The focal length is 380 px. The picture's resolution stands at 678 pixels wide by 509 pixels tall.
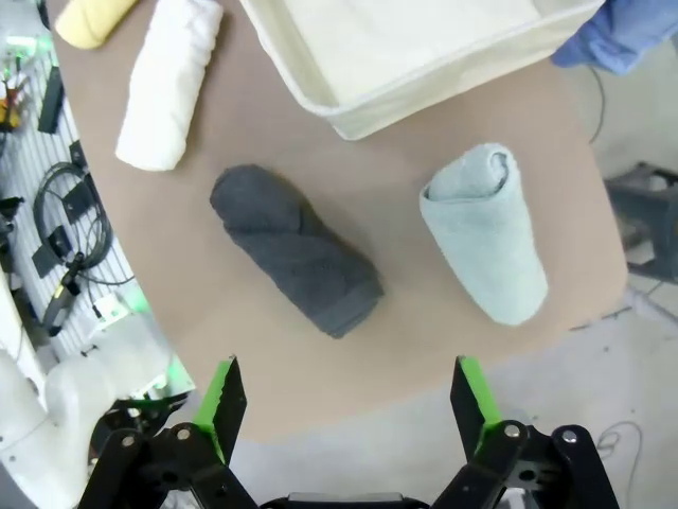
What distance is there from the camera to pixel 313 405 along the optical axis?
490 mm

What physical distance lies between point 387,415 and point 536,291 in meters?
1.307

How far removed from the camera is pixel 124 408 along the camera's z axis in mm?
604

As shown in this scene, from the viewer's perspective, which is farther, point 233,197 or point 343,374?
point 343,374

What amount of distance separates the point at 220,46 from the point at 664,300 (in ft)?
5.880

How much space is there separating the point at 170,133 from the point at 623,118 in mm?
1503

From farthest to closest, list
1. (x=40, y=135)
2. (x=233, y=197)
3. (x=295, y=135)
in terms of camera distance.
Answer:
(x=40, y=135) > (x=295, y=135) > (x=233, y=197)

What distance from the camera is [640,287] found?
4.085 feet

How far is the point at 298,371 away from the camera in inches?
18.93

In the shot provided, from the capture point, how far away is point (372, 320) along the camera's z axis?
44.8 centimetres

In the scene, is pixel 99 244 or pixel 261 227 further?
pixel 99 244

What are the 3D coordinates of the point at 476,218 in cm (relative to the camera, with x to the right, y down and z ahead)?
(9.1, -3.0, 24.6)

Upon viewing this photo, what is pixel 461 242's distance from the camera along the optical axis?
30.2cm

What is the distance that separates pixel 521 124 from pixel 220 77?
34.9 cm

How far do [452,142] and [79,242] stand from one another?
72.3cm

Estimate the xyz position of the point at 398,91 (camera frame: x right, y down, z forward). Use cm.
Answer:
(4.3, -12.8, 26.6)

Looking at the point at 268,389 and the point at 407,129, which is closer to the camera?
the point at 407,129

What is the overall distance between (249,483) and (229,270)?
1744 mm

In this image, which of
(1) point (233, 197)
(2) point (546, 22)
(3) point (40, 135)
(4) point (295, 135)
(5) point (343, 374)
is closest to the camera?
(2) point (546, 22)

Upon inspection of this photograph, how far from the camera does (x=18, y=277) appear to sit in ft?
2.417

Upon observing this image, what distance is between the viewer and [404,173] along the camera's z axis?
40.2 cm

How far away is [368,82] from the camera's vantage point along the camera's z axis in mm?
380

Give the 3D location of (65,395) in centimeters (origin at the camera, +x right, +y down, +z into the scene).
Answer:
(-40.7, 19.4, 44.0)
